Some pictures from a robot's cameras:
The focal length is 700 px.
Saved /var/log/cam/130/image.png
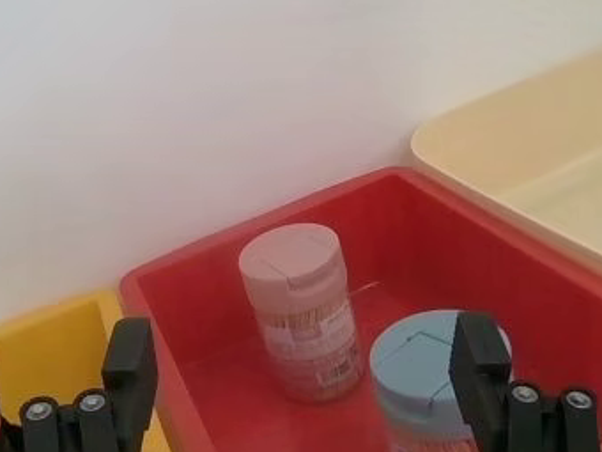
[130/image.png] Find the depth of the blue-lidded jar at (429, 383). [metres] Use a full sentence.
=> In camera coordinates, the blue-lidded jar at (429, 383) has a depth of 0.239 m.
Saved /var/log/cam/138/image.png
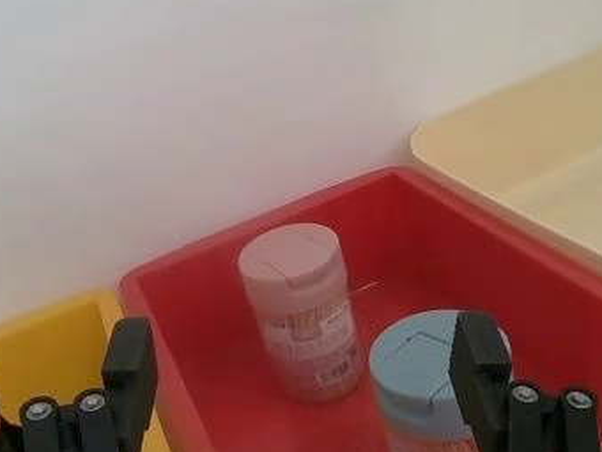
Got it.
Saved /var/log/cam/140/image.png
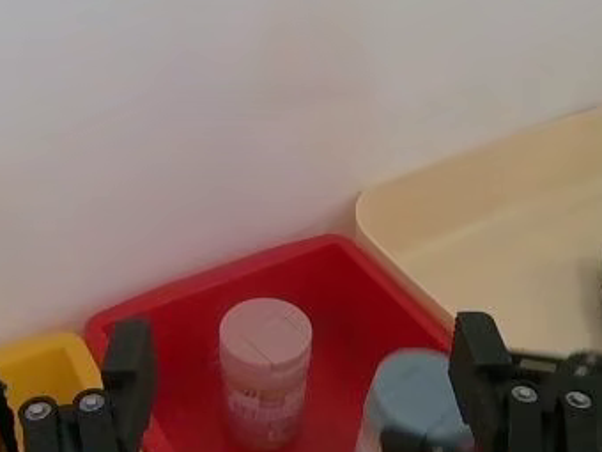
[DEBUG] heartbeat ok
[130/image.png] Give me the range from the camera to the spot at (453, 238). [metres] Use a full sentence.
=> The estimated depth of the spot at (453, 238) from the camera is 0.379 m.
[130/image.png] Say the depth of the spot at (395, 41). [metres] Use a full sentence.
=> Along the camera's viewing axis, the spot at (395, 41) is 0.437 m out.
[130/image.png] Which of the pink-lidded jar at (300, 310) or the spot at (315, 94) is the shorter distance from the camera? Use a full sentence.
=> Of the pink-lidded jar at (300, 310) and the spot at (315, 94), the one in front from the camera's view is the pink-lidded jar at (300, 310).
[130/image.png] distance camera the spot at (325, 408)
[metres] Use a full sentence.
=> The depth of the spot at (325, 408) is 0.360 m.
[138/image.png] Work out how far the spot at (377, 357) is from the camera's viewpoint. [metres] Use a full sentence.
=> The spot at (377, 357) has a depth from the camera of 0.258 m.
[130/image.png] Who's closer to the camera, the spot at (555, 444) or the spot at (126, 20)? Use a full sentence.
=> Comparing the spot at (555, 444) with the spot at (126, 20), the nearer to the camera is the spot at (555, 444).
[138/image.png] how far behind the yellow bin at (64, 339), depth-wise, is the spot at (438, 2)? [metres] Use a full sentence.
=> The spot at (438, 2) is more remote from the camera than the yellow bin at (64, 339) by 0.068 m.
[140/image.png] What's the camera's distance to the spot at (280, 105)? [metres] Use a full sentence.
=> Along the camera's viewing axis, the spot at (280, 105) is 0.420 m out.
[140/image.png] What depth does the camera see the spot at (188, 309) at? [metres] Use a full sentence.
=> From the look of it, the spot at (188, 309) is 0.423 m from the camera.
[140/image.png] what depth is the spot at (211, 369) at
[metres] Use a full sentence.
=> The distance between the lens and the spot at (211, 369) is 0.450 m.
